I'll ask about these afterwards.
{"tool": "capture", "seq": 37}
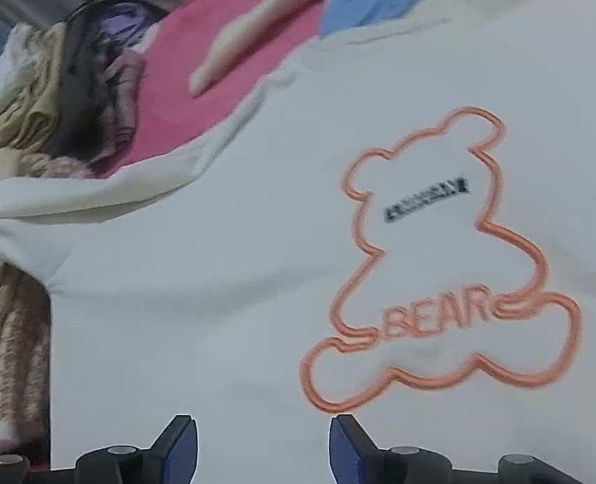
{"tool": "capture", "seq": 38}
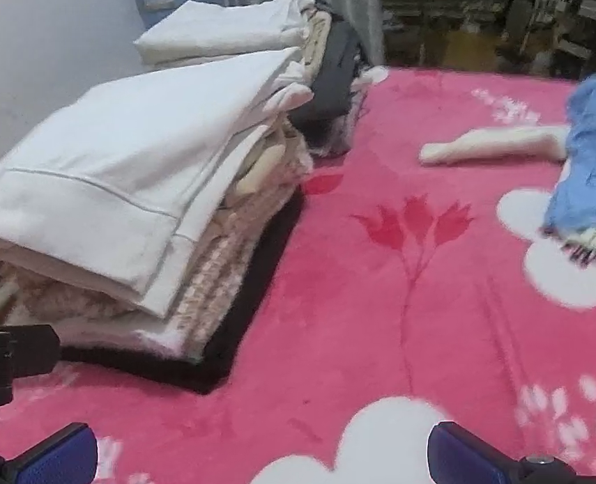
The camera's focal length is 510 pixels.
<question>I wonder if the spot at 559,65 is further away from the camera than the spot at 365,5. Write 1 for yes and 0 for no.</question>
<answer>1</answer>
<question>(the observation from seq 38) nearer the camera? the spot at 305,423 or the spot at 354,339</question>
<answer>The spot at 305,423</answer>
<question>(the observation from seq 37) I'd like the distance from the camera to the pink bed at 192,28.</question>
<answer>~27.5 inches</answer>
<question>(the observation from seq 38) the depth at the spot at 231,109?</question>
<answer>~15.1 inches</answer>
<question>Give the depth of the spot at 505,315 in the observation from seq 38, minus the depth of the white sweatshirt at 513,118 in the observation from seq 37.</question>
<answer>4.0 inches</answer>
